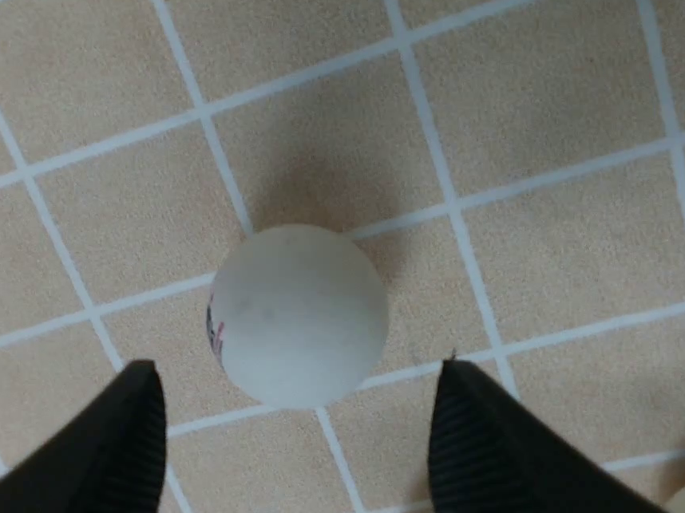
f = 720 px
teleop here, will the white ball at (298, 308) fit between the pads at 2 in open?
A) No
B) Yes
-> B)
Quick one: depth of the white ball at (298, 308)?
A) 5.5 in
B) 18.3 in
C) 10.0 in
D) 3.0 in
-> A)
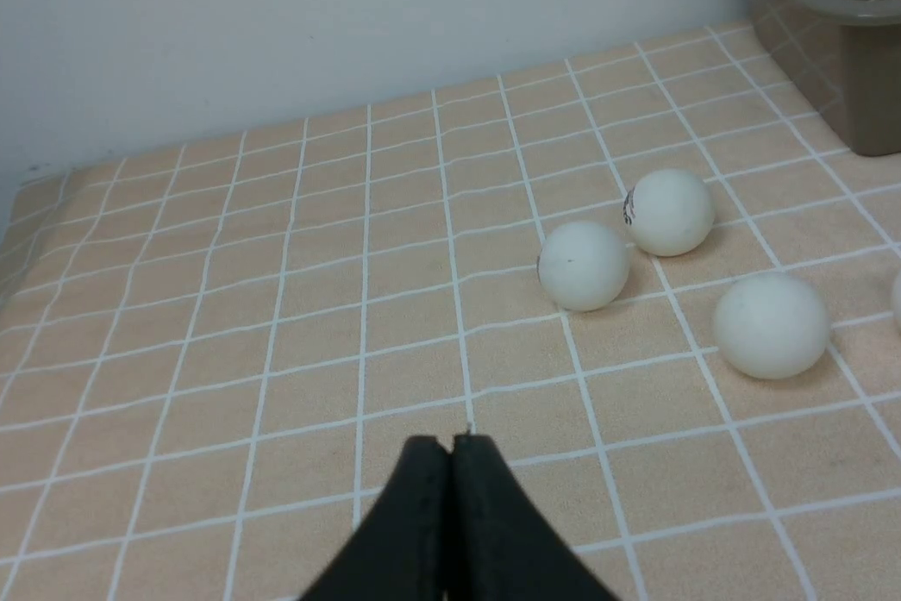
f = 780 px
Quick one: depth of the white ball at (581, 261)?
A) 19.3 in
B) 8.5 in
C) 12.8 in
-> C)
